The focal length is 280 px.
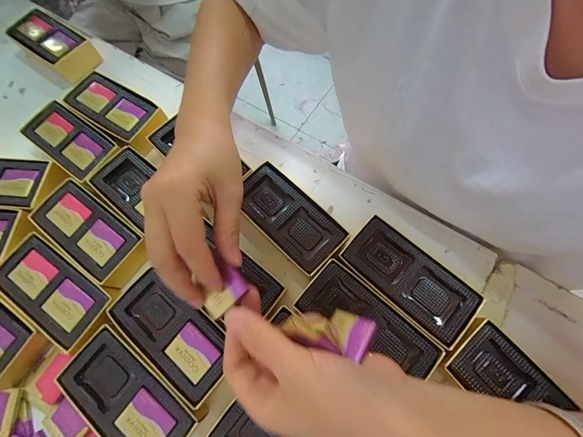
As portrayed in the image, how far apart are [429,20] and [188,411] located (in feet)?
1.071

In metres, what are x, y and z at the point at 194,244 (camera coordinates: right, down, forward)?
(-0.059, 0.016, 0.169)

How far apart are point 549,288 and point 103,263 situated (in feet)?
1.381

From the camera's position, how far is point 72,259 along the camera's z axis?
26.3 cm

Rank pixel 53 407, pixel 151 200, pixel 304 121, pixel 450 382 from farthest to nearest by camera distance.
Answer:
pixel 304 121, pixel 53 407, pixel 450 382, pixel 151 200

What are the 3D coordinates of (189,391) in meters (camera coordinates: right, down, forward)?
(-0.081, 0.138, 0.222)

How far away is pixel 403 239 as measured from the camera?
0.840 feet

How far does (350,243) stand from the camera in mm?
255

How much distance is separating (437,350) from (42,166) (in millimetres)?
423

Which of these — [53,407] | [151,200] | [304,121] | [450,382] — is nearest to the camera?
[151,200]

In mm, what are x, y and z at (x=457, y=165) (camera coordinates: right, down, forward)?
(130, -42, 219)

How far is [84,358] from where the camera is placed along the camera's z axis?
23.3 centimetres

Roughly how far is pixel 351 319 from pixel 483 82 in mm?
177

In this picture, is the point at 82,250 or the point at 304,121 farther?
the point at 304,121

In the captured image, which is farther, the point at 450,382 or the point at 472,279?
the point at 472,279

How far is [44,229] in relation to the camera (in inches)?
10.80

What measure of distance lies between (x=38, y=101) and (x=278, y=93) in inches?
39.83

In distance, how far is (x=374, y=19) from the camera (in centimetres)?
20.3

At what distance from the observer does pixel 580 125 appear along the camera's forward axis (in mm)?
156

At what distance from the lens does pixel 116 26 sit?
619 mm

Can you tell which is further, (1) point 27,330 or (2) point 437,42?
(1) point 27,330

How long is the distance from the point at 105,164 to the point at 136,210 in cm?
6.7

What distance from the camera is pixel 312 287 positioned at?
0.804ft
